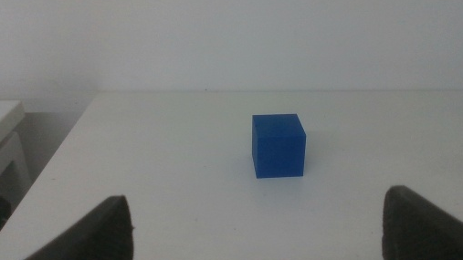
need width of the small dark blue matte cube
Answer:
5.4 centimeters
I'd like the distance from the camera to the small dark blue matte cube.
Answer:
41.2 centimeters
